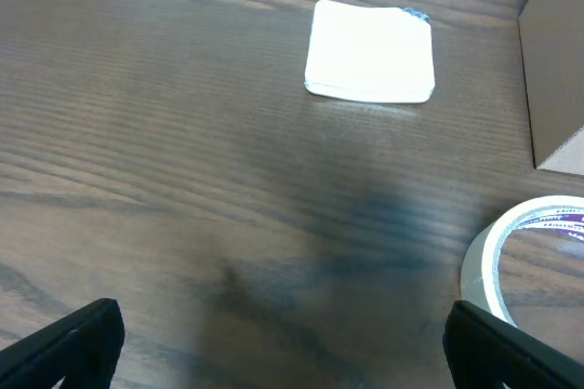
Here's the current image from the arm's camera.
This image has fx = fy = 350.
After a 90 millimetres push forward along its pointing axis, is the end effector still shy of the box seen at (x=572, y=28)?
Yes
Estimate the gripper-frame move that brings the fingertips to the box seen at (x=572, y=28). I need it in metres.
Right by 0.160 metres, up by 0.070 metres, forward by 0.141 metres
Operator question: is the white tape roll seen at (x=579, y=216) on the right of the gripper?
Yes
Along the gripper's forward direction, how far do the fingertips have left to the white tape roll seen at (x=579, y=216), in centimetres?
7.3 centimetres
